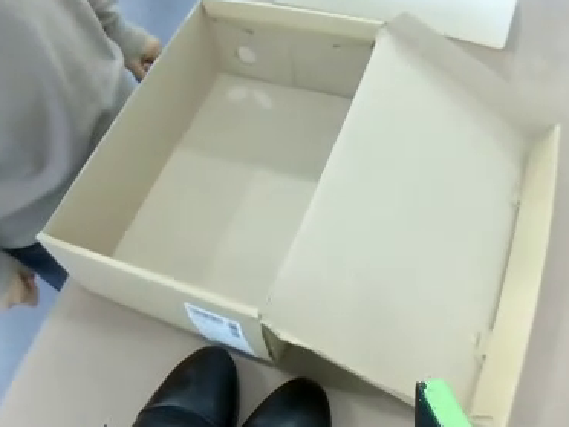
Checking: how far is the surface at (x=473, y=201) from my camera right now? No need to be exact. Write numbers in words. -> fifty-three centimetres
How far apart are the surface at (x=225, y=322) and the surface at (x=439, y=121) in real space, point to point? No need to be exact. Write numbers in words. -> twenty-eight centimetres
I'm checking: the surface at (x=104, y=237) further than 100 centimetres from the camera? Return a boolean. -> false
